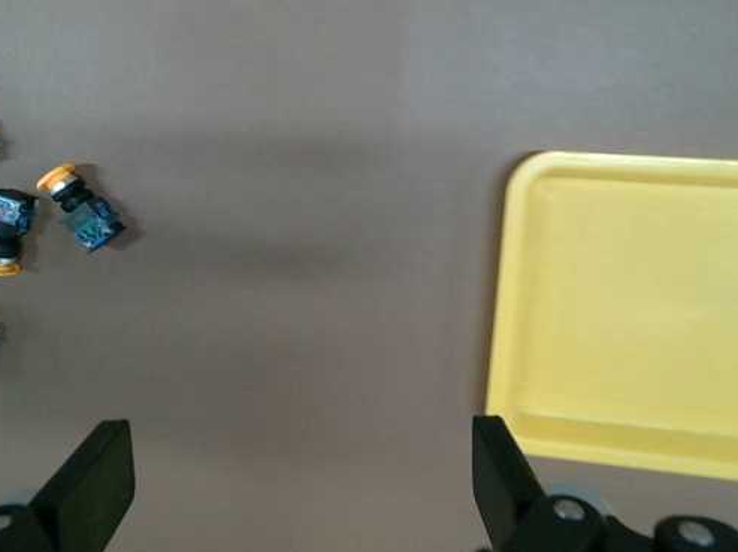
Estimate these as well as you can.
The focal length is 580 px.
Would a gripper starting at the right edge of the image have less or more risk of hitting the yellow-capped buttons at pixel column 81, row 214 than one at the left edge?
A. more
B. less
B
A hand reaching in from which edge of the photo is more likely to knock the yellow tray at pixel column 667, row 321, left or right?
A. left
B. right
B
